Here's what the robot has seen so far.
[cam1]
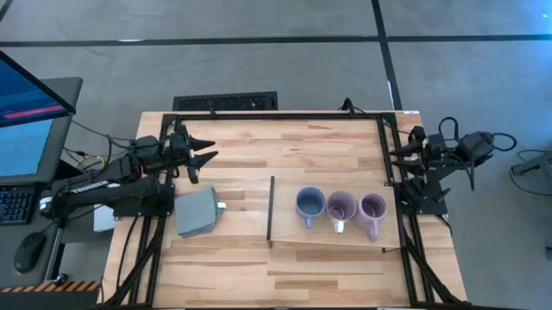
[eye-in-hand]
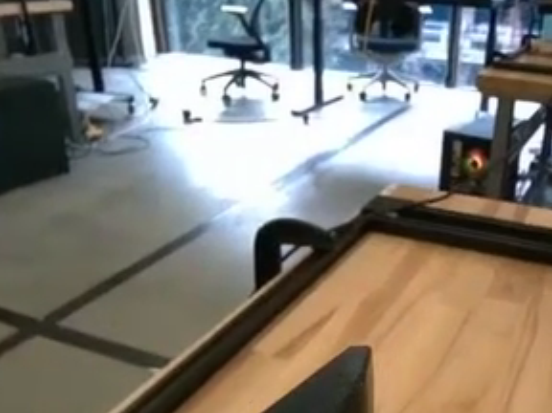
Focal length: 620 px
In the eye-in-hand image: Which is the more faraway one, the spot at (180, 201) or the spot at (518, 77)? the spot at (180, 201)
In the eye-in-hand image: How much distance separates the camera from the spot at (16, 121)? ~3.15m
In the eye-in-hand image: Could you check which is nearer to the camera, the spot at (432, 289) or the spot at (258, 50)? the spot at (432, 289)
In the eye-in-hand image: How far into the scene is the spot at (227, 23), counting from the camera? ~5.21m
